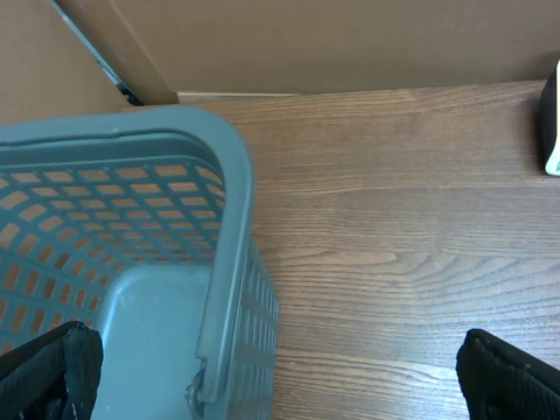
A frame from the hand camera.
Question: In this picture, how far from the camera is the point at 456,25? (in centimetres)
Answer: approximately 47.9 cm

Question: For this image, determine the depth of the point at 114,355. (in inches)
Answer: approximately 18.4 in

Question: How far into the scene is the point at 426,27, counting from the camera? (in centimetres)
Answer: approximately 48.9 cm

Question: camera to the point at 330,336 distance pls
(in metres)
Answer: approximately 0.437 m

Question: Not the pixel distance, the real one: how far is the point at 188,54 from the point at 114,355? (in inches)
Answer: approximately 18.5 in

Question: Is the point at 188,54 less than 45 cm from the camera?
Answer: no

